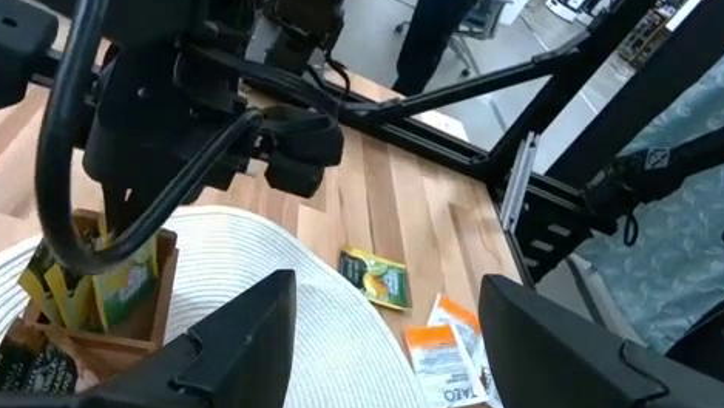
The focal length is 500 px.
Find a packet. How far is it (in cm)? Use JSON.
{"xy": [440, 360], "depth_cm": 47.5}
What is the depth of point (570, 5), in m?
3.984
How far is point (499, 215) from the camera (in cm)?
74.8
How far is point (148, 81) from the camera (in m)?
0.212
